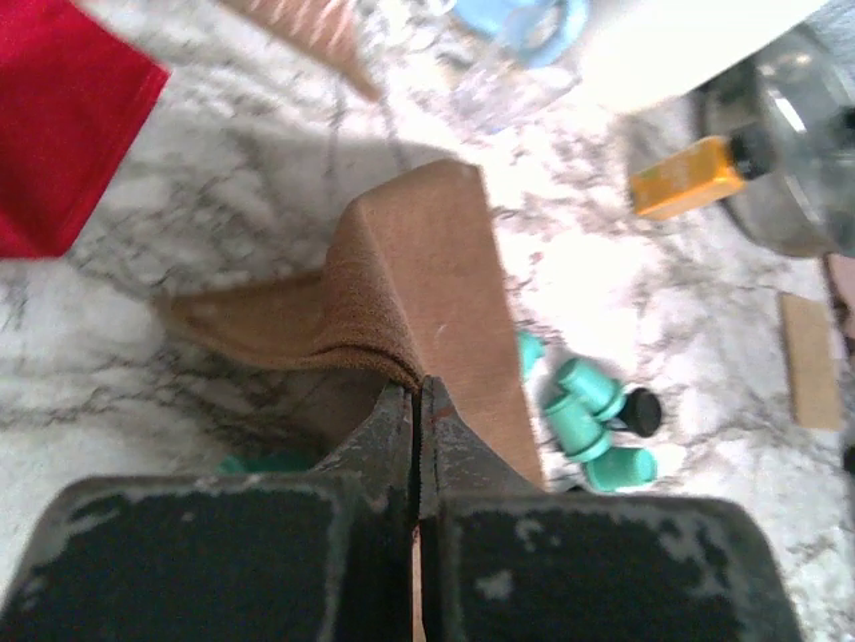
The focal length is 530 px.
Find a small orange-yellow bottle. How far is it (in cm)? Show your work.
Position in the image: (702, 174)
Opposite edges: (691, 148), (712, 201)
Apparent size = sqrt((712 - 691)**2 + (201 - 148)**2) = 57 px
Physical size ~ 4.9 cm
Distance = focal length * physical size / apparent size = 530 * 4.9 / 57 = 45.6 cm
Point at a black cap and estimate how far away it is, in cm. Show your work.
Position in the image: (643, 408)
Opposite edges: (633, 431), (652, 393)
Apparent size = sqrt((652 - 633)**2 + (431 - 393)**2) = 42 px
Physical size ~ 3.2 cm
Distance = focal length * physical size / apparent size = 530 * 3.2 / 42 = 40.4 cm
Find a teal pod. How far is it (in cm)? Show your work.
Position in the image: (583, 438)
Opposite edges: (558, 399), (596, 456)
Apparent size = sqrt((596 - 558)**2 + (456 - 399)**2) = 69 px
Physical size ~ 4.6 cm
Distance = focal length * physical size / apparent size = 530 * 4.6 / 69 = 35.3 cm
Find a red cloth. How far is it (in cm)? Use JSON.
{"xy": [78, 92], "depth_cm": 25.4}
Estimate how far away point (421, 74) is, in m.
0.38
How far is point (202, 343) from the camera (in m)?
0.26
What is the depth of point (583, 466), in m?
0.39
